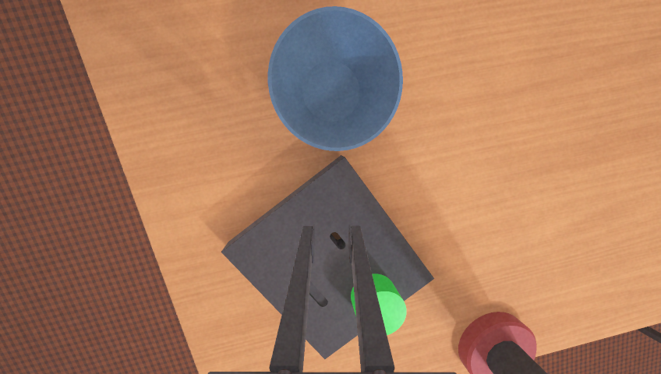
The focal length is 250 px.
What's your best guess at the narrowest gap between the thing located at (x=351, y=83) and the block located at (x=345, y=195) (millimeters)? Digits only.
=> 16
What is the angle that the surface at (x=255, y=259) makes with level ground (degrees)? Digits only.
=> 0
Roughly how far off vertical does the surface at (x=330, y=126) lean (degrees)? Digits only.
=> 37
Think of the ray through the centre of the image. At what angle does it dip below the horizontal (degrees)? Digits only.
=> 77
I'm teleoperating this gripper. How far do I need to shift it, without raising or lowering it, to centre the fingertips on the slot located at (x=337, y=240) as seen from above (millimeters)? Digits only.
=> 34
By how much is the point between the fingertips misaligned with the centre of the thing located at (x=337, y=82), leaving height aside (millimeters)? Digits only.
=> 109
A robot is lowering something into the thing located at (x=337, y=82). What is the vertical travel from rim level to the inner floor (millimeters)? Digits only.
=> 41
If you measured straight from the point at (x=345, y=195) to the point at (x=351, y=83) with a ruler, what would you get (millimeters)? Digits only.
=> 105
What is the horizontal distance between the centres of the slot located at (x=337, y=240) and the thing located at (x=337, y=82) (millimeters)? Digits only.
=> 140
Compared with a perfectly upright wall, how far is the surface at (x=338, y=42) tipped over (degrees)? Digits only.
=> 34
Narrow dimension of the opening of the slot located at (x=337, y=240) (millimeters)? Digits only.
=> 9
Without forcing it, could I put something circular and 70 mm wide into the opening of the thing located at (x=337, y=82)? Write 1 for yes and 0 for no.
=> 1
